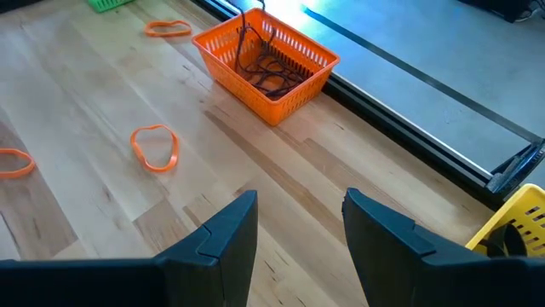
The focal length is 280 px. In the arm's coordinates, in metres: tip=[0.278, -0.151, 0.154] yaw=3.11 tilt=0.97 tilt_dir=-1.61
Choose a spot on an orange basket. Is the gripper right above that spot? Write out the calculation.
Orange basket: at (307, 56)
Going straight down, the gripper lands at: (287, 281)
Offset right in the picture ≈ 0.028 m
Offset up in the picture ≈ 0.259 m
Picture right, in the arm's axes = (cos(yaw), sin(yaw)) = (cos(3.11), sin(3.11)) = (-1.000, 0.032)
Picture up, in the arm's axes = (-sin(yaw), cos(yaw)) = (-0.032, -1.000)
Move = offset right × picture right + offset up × picture up = 0.028 × (-1.000, 0.032) + 0.259 × (-0.032, -1.000) = (-0.036, -0.258) m
New position = tip + move = (0.278, -0.151) + (-0.036, -0.258) = (0.242, -0.409) m
Length of the move = √((-0.036)² + (-0.258)²) = 0.260 m
Lined up (within 0.02 m)? 0.260 ≥ 0.02, so no
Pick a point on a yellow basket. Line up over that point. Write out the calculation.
Yellow basket: at (521, 212)
Going straight down, the gripper lands at: (287, 281)
Offset right in the picture ≈ 0.214 m
Offset up in the picture ≈ 0.054 m
Picture right, in the arm's axes = (cos(yaw), sin(yaw)) = (cos(3.11), sin(3.11)) = (-1.000, 0.032)
Picture up, in the arm's axes = (-sin(yaw), cos(yaw)) = (-0.032, -1.000)
Move = offset right × picture right + offset up × picture up = 0.214 × (-1.000, 0.032) + 0.054 × (-0.032, -1.000) = (-0.216, -0.047) m
New position = tip + move = (0.278, -0.151) + (-0.216, -0.047) = (0.062, -0.198) m
Length of the move = √((-0.216)² + (-0.047)²) = 0.221 m
Lined up to begin with (within 0.02 m)? 0.221 ≥ 0.02, so no
